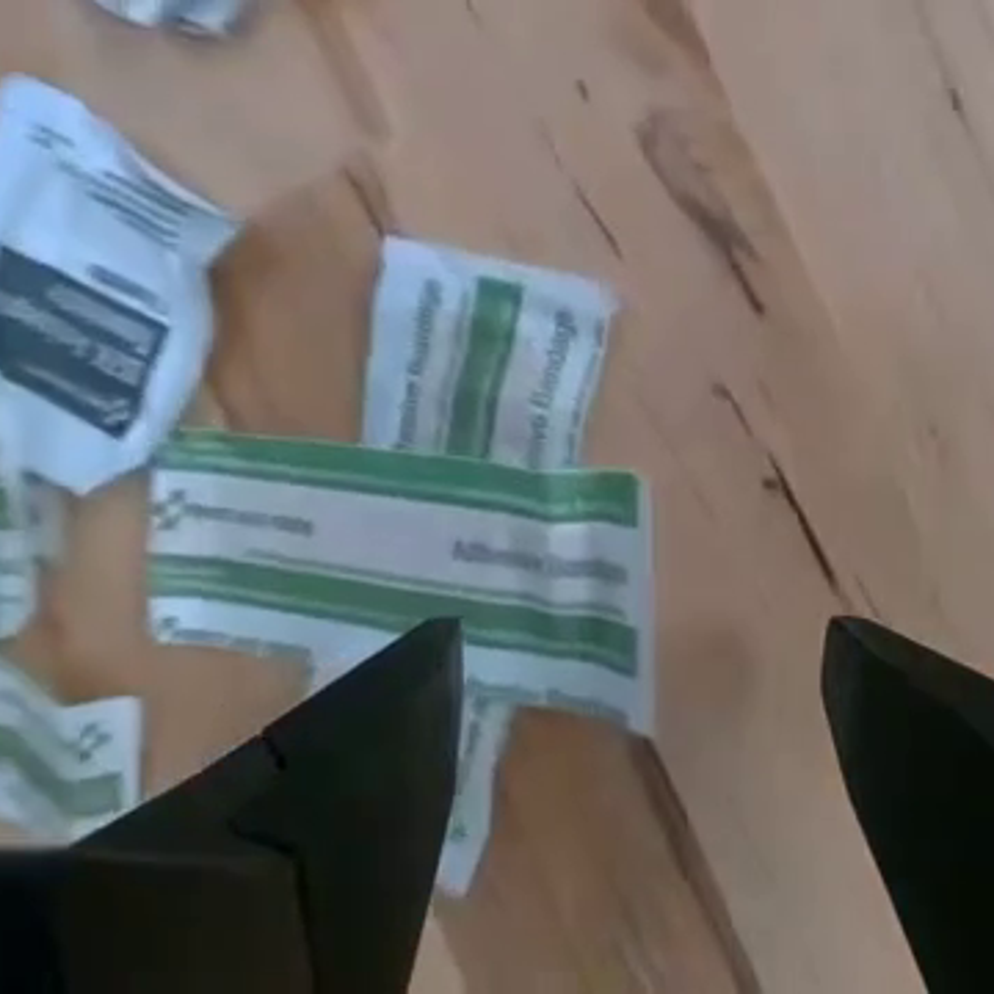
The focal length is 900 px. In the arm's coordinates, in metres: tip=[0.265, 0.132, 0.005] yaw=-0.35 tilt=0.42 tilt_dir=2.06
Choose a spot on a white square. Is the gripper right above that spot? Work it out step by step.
White square: pixel (73, 277)
Where the gripper would land: (683, 622)
Gap right in the image ≈ -0.096 m
Gap up in the image ≈ 0.050 m
Image right, in the arm's axes = (cos(yaw), sin(yaw)) = (cos(-0.35), sin(-0.35)) = (0.939, -0.343)
Image up, in the arm's axes = (-sin(yaw), cos(yaw)) = (0.343, 0.939)
Move = gap right · image right + gap up · image up = -0.096 · (0.939, -0.343) + 0.050 · (0.343, 0.939) = (-0.073, 0.080) m
Target = tip + move = (0.265, 0.132) + (-0.073, 0.080) = (0.192, 0.212) m
Length of the move = √((-0.073)² + 0.080²) = 0.108 m
Lined up (within 0.02 m)? 0.108 ≥ 0.02, so no
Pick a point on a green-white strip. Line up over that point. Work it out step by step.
Green-white strip: pixel (396, 553)
Where the gripper would land: (683, 622)
Gap right in the image ≈ -0.040 m
Gap up in the image ≈ 0.008 m
Image right, in the arm's axes = (cos(yaw), sin(yaw)) = (cos(-0.35), sin(-0.35)) = (0.939, -0.343)
Image up, in the arm's axes = (-sin(yaw), cos(yaw)) = (0.343, 0.939)
Move = gap right · image right + gap up · image up = -0.040 · (0.939, -0.343) + 0.008 · (0.343, 0.939) = (-0.035, 0.021) m
Target = tip + move = (0.265, 0.132) + (-0.035, 0.021) = (0.230, 0.153) m
Length of the move = √((-0.035)² + 0.021²) = 0.041 m
Lined up to begin with (within 0.02 m)? 0.041 ≥ 0.02, so no
